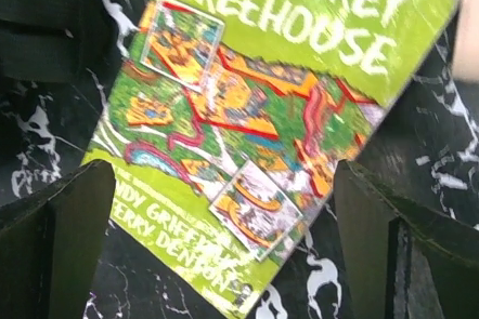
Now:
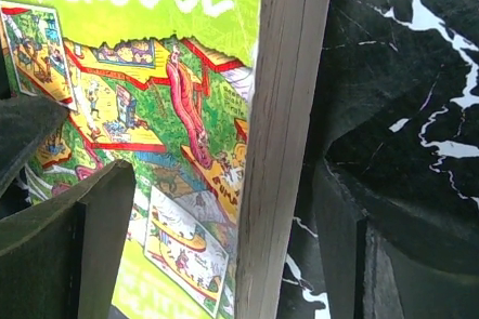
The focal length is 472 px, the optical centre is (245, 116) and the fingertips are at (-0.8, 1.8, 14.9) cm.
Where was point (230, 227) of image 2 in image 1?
[316, 197]
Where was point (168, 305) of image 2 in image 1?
[211, 249]
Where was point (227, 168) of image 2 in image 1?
[332, 159]
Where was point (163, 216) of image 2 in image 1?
[246, 182]
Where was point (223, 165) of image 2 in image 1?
[329, 157]
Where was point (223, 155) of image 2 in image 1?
[333, 151]
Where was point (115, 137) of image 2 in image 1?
[230, 120]
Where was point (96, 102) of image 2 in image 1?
[226, 92]
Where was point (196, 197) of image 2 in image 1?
[289, 174]
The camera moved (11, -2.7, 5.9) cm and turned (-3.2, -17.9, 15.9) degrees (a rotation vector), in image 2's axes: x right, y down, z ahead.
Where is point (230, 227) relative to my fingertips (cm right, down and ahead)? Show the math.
In image 1: (316, 197)
Lens distortion: small
Corrected for the turn = (316, 197) rotated by (3.2, 17.9, -15.9) degrees = (496, 131)
Disparity in x = 496 - 230 = 266 px
Pixels from centre = 496 - 245 = 251 px
Depth = (focal length * move right - pixels from centre * move ahead) / disparity = (472 * 11 - 251 * 5.9) / 266 = (5192 - 1480.9) / 266 = 3711.1 / 266 = 14.0 cm
Right of the camera = (x - centre x) * depth / focal length = (230 - 245) * 14.0 / 472 = -0.4 cm
Down from the camera = (y - centre y) * depth / focal length = (227 - 116) * 14.0 / 472 = 3.3 cm
Offset = (right, down, depth) - fingertips = (-0.4, 3.3, 14.0) - (-0.8, 1.8, 14.9) = (0.4, 1.5, -0.9) cm
If I closed now, would that point be between the fingertips? yes
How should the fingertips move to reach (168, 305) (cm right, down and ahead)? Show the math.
In image 1: (211, 249)
Lens distortion: small
Corrected for the turn = (211, 249) rotated by (3.2, 17.9, -15.9) degrees = (394, 209)
Disparity in x = 394 - 168 = 226 px
Pixels from centre = 394 - 245 = 149 px
Depth = (focal length * move right - pixels from centre * move ahead) / disparity = (472 * 11 - 149 * 5.9) / 226 = (5192 - 879.1) / 226 = 4312.9 / 226 = 19.1 cm
Right of the camera = (x - centre x) * depth / focal length = (168 - 245) * 19.1 / 472 = -3.1 cm
Down from the camera = (y - centre y) * depth / focal length = (305 - 116) * 19.1 / 472 = 7.6 cm
Offset = (right, down, depth) - fingertips = (-3.1, 7.6, 19.1) - (-0.8, 1.8, 14.9) = (-2.3, 5.8, 4.2) cm
If I closed now, would that point be between the fingertips? no
